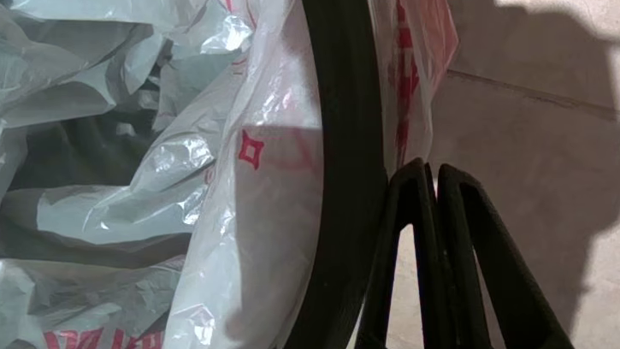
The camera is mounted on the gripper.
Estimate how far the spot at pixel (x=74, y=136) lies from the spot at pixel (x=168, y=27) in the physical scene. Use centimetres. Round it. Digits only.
6
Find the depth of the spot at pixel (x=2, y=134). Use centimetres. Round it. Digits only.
22
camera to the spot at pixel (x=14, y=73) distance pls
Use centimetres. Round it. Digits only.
23
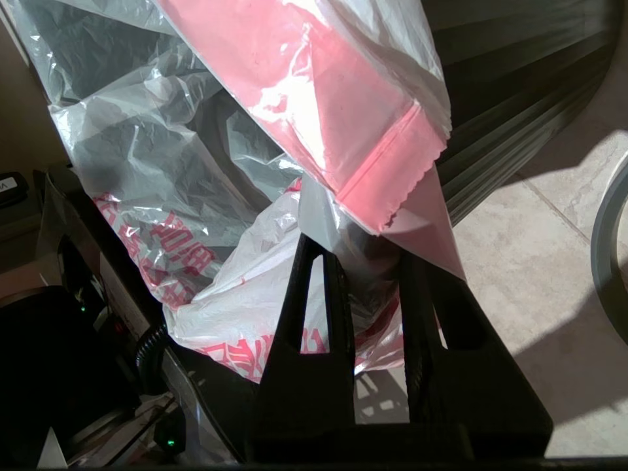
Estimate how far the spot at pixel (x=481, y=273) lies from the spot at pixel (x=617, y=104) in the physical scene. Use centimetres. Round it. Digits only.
19
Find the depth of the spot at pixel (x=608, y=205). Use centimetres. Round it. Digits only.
30
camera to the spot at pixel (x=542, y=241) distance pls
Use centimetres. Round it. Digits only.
35
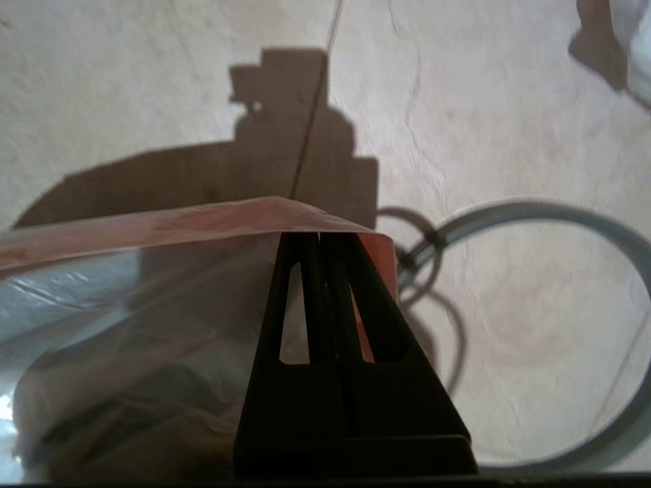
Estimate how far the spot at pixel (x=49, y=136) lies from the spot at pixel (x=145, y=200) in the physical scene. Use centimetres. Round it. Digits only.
8
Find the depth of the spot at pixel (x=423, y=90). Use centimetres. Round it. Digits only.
31
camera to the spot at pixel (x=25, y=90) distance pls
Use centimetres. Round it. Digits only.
29
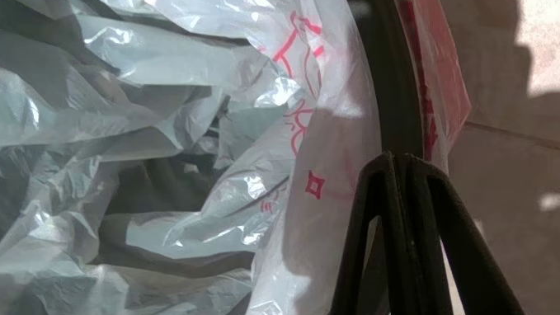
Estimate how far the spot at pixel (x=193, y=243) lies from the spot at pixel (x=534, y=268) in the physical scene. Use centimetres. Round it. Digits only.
31
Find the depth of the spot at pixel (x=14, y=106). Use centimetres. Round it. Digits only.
23
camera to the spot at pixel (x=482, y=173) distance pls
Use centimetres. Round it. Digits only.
42
